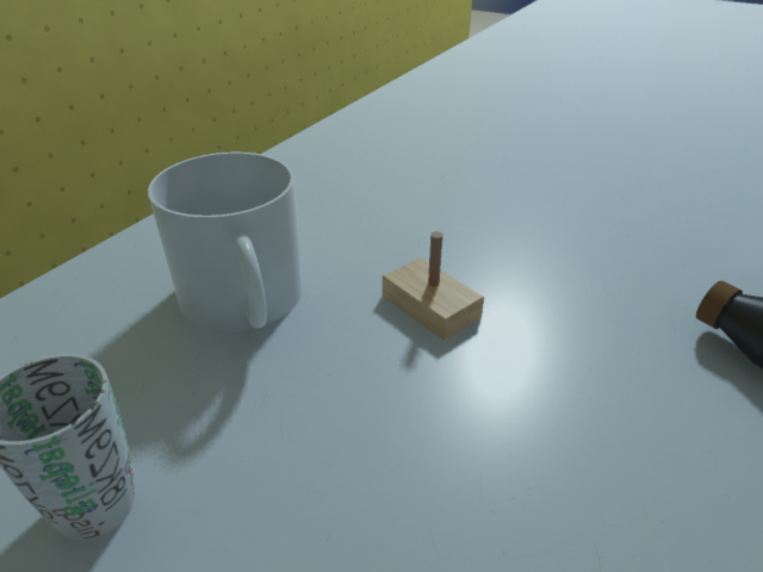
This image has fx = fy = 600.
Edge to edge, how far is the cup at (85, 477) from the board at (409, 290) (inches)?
8 inches.
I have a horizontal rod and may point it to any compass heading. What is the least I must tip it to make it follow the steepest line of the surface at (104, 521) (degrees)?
81 degrees.
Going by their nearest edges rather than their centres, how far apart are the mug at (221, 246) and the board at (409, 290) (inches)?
2 inches.
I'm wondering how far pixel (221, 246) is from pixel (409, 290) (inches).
5 inches.
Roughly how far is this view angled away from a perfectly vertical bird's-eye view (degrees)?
53 degrees.
